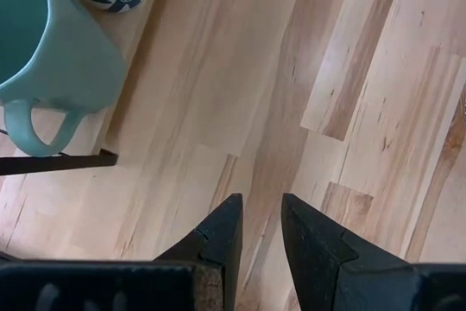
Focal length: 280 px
The gripper-frame move from the fingertips to the teal mug located at (43, 61) is 11.2 cm left, 5.3 cm up and 5.5 cm forward.
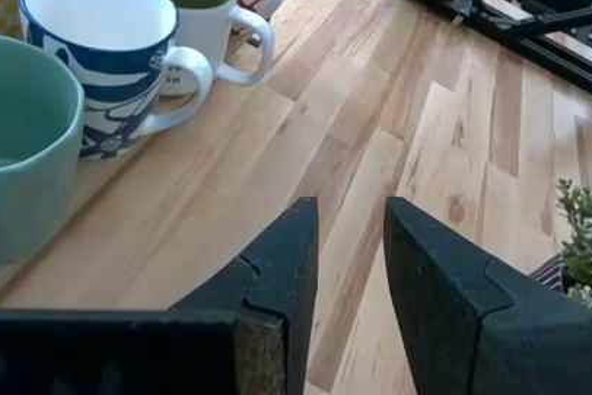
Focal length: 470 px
The gripper-frame move from the fingertips to the blue-and-white mug located at (98, 13) is 13.1 cm left, 3.1 cm up and 17.4 cm forward.
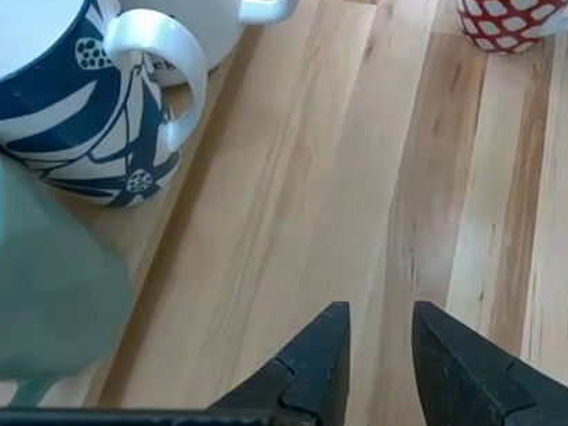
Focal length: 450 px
The gripper-frame move from the fingertips to the blue-and-white mug located at (28, 68) is 11.4 cm left, 6.0 cm up and 5.9 cm forward.
